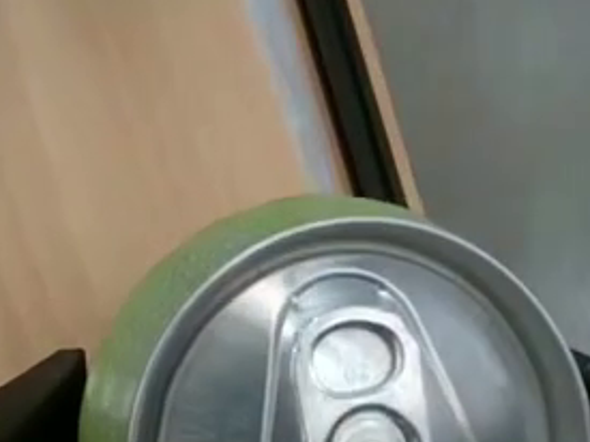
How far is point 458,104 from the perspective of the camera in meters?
1.186

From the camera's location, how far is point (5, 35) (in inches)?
8.00

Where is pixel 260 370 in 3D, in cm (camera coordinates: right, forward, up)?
(-0.4, 7.7, -1.7)

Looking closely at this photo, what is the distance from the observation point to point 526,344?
84 millimetres

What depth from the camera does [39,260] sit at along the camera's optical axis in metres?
0.194

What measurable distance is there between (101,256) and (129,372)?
5.05 inches

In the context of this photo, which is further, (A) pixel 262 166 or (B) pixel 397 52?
(B) pixel 397 52

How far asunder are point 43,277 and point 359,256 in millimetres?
137

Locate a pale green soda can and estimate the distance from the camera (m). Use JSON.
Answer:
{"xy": [346, 425], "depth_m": 0.077}

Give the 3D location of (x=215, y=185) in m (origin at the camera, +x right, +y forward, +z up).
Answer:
(-0.025, 0.212, 0.010)

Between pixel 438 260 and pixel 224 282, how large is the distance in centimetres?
2.6

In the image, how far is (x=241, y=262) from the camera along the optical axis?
78mm

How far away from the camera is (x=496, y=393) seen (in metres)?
0.082

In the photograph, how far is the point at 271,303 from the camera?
0.259 feet

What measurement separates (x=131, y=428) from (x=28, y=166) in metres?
0.144

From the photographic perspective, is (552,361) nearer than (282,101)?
Yes

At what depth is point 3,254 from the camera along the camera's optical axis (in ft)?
0.628

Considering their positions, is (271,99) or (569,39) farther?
(569,39)
